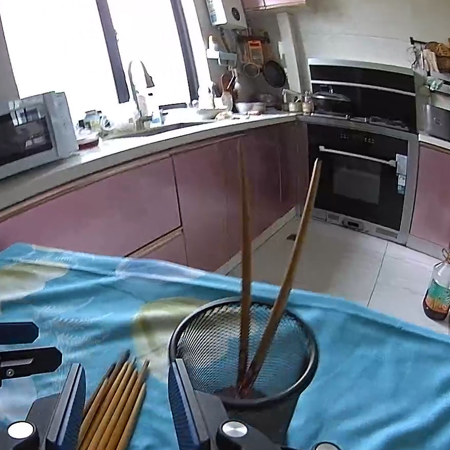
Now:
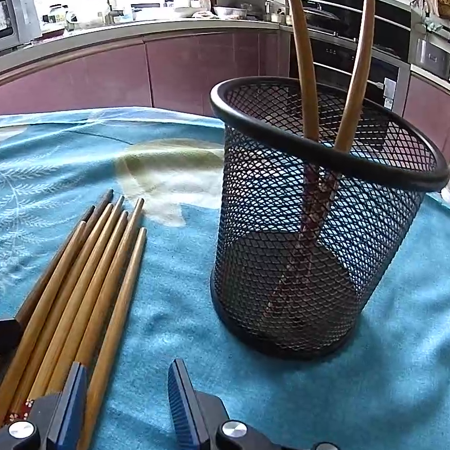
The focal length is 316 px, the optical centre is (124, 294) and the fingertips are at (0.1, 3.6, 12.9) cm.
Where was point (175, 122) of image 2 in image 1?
[181, 280]
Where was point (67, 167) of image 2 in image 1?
[98, 324]
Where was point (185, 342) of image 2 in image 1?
out of view
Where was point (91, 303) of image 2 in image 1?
[106, 441]
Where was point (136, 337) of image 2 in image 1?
out of view
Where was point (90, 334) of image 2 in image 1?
out of view
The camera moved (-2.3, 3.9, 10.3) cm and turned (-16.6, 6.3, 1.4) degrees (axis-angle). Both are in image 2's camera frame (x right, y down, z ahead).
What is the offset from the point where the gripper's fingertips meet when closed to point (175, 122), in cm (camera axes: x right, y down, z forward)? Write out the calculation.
Match in image 1: (181, 280)
Lens distortion: too large to triangulate
Depth by eye ≈ 27.5 cm
Right of the camera ≈ 4.9 cm
Down from the camera ≈ -16.9 cm
From the fingertips = (right, down, depth) - fingertips = (4.9, -16.9, 27.5) - (0.1, 3.6, 12.9) = (4.8, -20.5, 14.6) cm
Would the fingertips close on that exact spot? no
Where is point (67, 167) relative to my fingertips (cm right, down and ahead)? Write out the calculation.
Match in image 1: (98, 324)
Lens distortion: too large to triangulate
Depth by eye ≈ 25.2 cm
Right of the camera ≈ -4.9 cm
Down from the camera ≈ -10.9 cm
From the fingertips = (right, down, depth) - fingertips = (-4.9, -10.9, 25.2) - (0.1, 3.6, 12.9) = (-5.0, -14.5, 12.3) cm
Would the fingertips close on that exact spot? no
